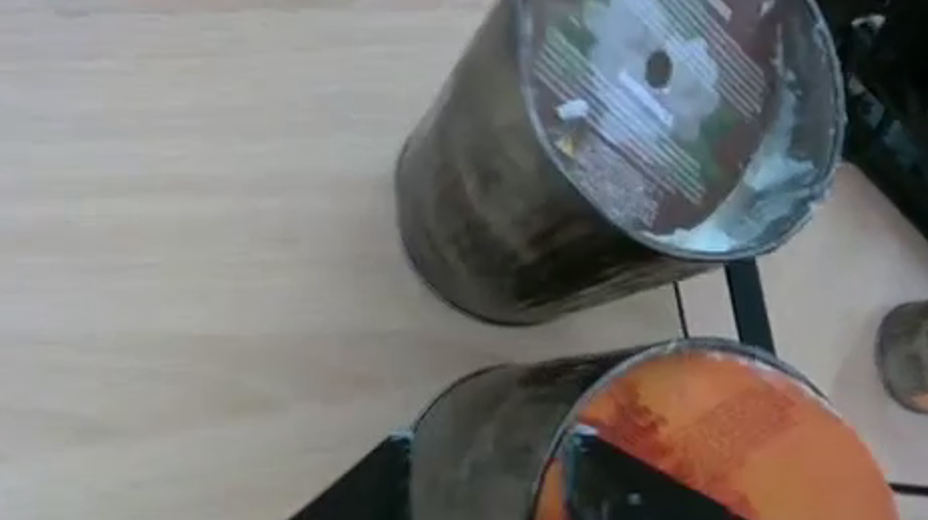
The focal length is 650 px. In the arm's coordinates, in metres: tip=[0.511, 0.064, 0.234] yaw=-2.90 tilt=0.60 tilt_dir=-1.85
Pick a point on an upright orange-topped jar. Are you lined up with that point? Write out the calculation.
Upright orange-topped jar: at (760, 446)
Where the gripper would land if lowered straight down: (364, 455)
Error right in the image ≈ 0.051 m
Error up in the image ≈ 0.002 m
Image right, in the arm's axes = (cos(yaw), sin(yaw)) = (cos(-2.90), sin(-2.90)) = (-0.971, -0.239)
Image up, in the arm's axes = (-sin(yaw), cos(yaw)) = (0.239, -0.971)
Move = error right × image right + error up × image up = 0.051 × (-0.971, -0.239) + 0.002 × (0.239, -0.971) = (-0.049, -0.014) m
Goal = tip + move = (0.511, 0.064) + (-0.049, -0.014) = (0.462, 0.050) m
Distance to move = √((-0.049)² + (-0.014)²) = 0.051 m
Lined up (within 0.02 m)? 0.051 ≥ 0.02, so no
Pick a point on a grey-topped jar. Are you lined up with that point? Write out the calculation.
Grey-topped jar: at (619, 139)
Where the gripper would land if lowered straight down: (364, 455)
Error right in the image ≈ 0.030 m
Error up in the image ≈ 0.062 m
Image right, in the arm's axes = (cos(yaw), sin(yaw)) = (cos(-2.90), sin(-2.90)) = (-0.971, -0.239)
Image up, in the arm's axes = (-sin(yaw), cos(yaw)) = (0.239, -0.971)
Move = error right × image right + error up × image up = 0.030 × (-0.971, -0.239) + 0.062 × (0.239, -0.971) = (-0.014, -0.067) m
Goal = tip + move = (0.511, 0.064) + (-0.014, -0.067) = (0.497, -0.003) m
Distance to move = √((-0.014)² + (-0.067)²) = 0.068 m
Lined up (within 0.02 m)? 0.068 ≥ 0.02, so no
